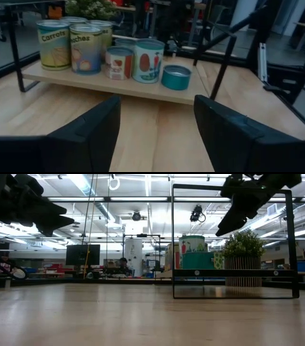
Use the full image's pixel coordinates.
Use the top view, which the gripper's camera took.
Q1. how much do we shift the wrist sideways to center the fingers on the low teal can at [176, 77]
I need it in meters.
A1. right by 0.055 meters

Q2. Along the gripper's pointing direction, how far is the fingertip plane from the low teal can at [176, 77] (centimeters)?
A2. 25.5 centimeters

